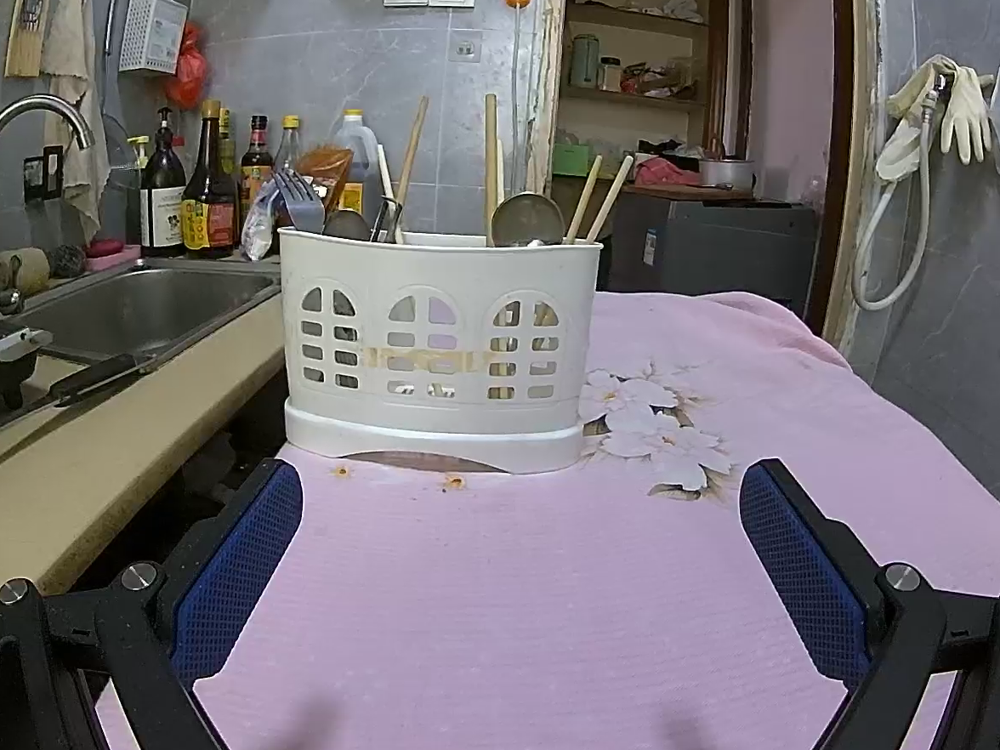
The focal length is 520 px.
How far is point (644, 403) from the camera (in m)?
0.386
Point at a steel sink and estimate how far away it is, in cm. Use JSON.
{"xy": [156, 308], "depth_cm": 69.2}
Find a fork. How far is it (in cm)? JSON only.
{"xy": [298, 201], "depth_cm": 30.8}
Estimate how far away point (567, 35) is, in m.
2.063
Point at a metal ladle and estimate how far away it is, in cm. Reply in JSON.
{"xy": [526, 223], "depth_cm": 30.3}
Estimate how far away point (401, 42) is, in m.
0.858
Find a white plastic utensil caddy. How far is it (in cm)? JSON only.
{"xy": [439, 342], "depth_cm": 26.8}
